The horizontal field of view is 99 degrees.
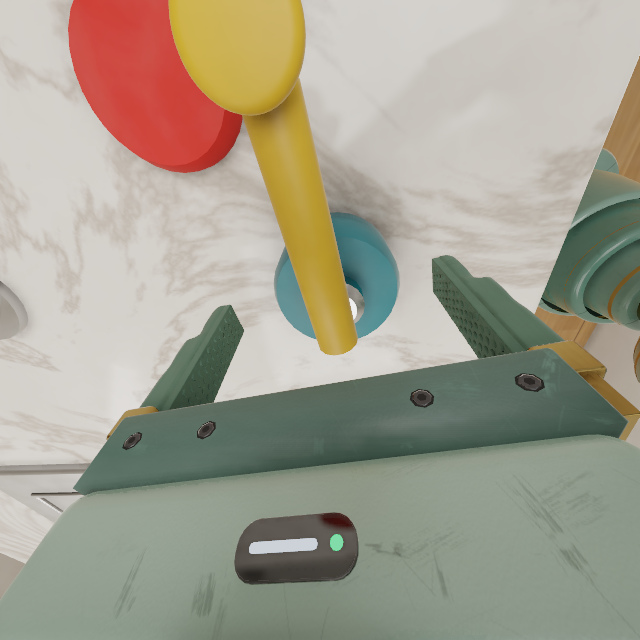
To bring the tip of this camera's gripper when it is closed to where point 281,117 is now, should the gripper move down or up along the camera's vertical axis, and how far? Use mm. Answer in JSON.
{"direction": "up", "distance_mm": 57}

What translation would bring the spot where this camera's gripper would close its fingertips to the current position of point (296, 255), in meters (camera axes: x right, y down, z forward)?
(-0.016, -0.017, -0.029)

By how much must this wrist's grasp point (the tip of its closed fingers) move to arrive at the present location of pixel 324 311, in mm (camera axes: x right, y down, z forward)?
(-3, 8, -15)

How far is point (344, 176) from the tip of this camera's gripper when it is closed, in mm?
112

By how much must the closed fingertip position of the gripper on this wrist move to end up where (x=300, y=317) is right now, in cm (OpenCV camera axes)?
(-2.1, 1.0, 6.7)

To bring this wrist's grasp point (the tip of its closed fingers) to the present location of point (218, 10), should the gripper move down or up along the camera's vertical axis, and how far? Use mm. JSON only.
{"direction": "up", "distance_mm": 66}

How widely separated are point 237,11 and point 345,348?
13.0 cm

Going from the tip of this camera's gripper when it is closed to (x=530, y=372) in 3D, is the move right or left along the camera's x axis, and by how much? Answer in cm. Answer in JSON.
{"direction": "right", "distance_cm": 3.8}

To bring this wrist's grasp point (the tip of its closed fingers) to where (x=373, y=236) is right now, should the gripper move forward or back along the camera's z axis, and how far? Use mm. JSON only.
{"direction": "forward", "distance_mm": 39}

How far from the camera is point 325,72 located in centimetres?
17.3

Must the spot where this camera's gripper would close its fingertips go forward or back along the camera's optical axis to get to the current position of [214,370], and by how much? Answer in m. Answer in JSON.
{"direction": "back", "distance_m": 0.026}

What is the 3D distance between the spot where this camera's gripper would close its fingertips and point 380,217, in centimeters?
11.0

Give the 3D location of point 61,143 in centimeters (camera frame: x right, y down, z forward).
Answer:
(-19.0, -13.0, 20.0)

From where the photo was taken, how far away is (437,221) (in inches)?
8.78

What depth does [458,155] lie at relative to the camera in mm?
196

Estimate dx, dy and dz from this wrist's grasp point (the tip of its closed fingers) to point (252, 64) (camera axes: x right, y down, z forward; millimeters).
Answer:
(-24, -57, -78)

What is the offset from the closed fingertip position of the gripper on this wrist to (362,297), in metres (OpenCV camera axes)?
(0.024, -0.003, 0.038)

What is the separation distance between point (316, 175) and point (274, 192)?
18 mm

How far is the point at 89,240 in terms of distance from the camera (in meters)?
0.241
